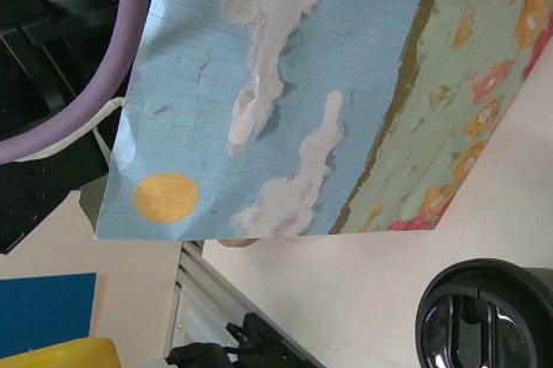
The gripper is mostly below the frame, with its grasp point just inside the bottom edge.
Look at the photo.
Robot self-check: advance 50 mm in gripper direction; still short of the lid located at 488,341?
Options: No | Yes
Yes
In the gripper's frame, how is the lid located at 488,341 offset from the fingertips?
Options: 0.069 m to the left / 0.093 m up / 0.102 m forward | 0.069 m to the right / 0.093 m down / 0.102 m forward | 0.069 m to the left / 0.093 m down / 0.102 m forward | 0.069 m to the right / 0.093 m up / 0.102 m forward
0.069 m to the right / 0.093 m down / 0.102 m forward
